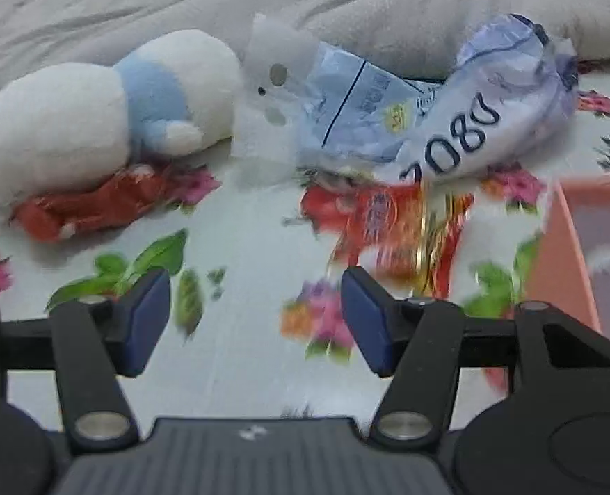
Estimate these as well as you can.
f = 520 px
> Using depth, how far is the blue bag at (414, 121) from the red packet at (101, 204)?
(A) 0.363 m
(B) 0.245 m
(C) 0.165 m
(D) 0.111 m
(B)
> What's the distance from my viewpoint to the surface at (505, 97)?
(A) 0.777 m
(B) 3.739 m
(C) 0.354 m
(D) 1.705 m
(C)
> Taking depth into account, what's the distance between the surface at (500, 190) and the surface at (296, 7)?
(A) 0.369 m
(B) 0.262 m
(B)
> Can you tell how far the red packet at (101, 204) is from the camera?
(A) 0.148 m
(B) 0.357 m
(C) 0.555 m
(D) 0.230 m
(B)
